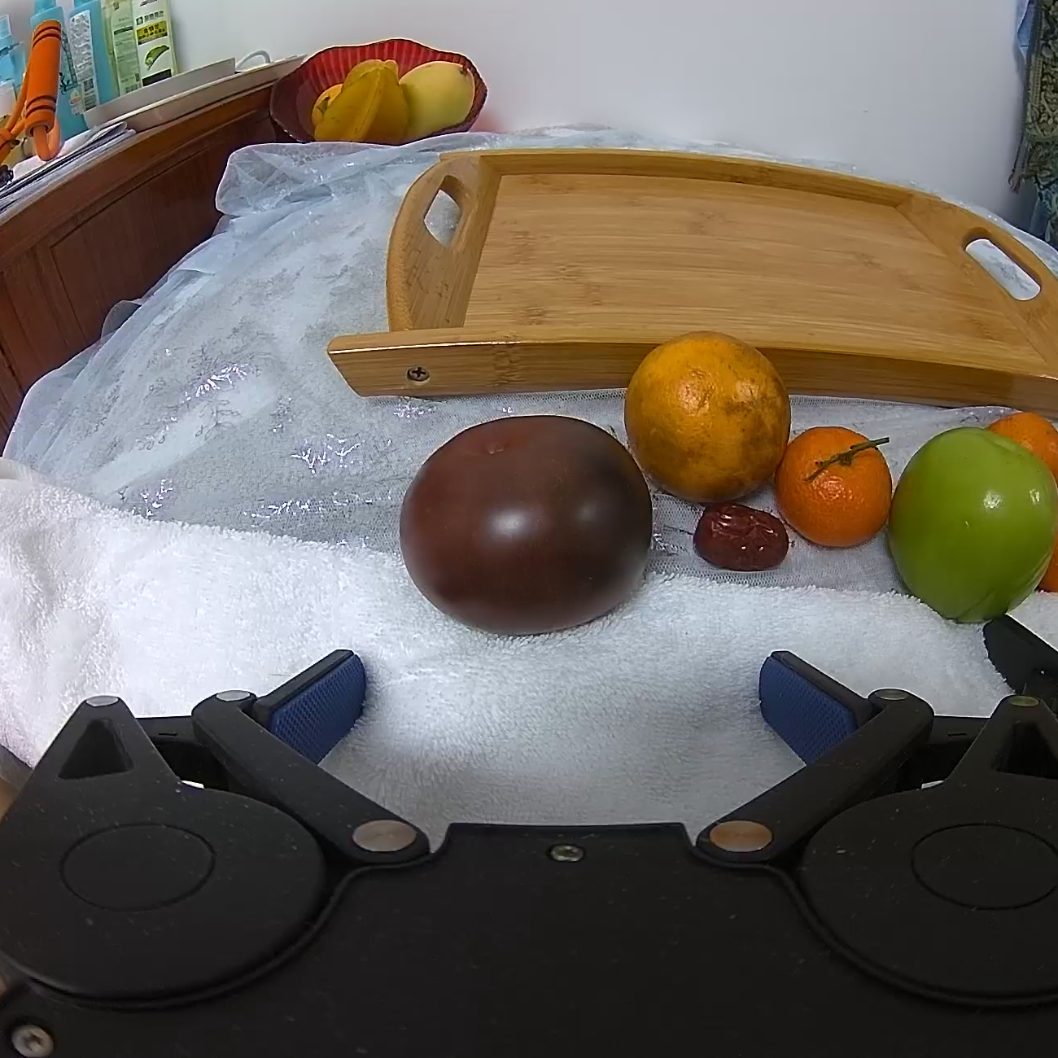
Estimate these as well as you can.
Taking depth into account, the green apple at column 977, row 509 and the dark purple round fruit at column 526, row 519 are 125 millimetres apart.
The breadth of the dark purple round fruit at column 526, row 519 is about 63 millimetres.
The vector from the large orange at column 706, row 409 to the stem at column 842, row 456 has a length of 46 millimetres.
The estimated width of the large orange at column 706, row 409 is 51 millimetres.
